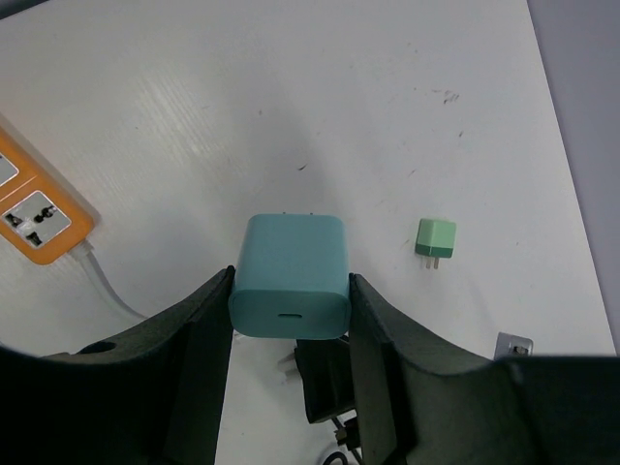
Operator: What's the depth of the spot at pixel (71, 24) in this frame?
Robot: Its depth is about 0.300 m.
Operator: How far from the camera would you say the spot at pixel (45, 43) is?
Robot: Close to 0.295 m.
Operator: For the log: distance between the spot at pixel (400, 447) and the spot at pixel (217, 371)?
Robot: Looks like 0.061 m.
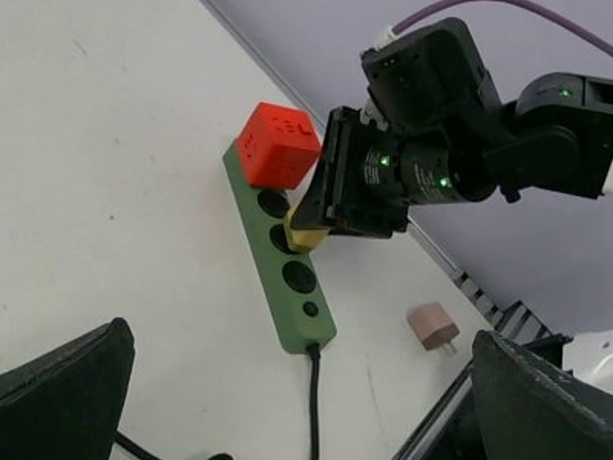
Operator: What's the depth of the spot at pixel (520, 220) in this frame?
Robot: Its depth is about 0.773 m.
Operator: How far from the camera would you say the spot at pixel (451, 414) is?
Robot: Close to 0.590 m.
Operator: For the log: distance between the spot at pixel (451, 414) and the spot at pixel (454, 239)?
Robot: Looks like 0.305 m.
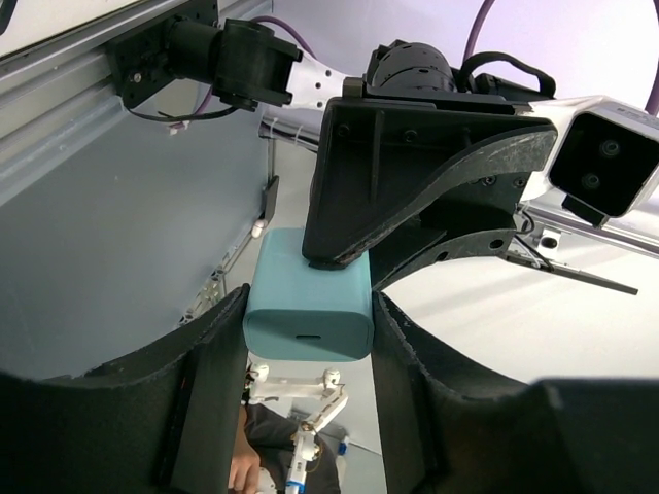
Operator: What's the depth of the spot at pixel (201, 46) in this frame?
Robot: Its depth is about 0.434 m.
Operator: How far from the camera would you say the spot at pixel (232, 117) is?
Robot: Close to 0.686 m.
Operator: For the log: distance between the spot at pixel (177, 424) and the spot at pixel (201, 46)?
Robot: Looks like 0.453 m.
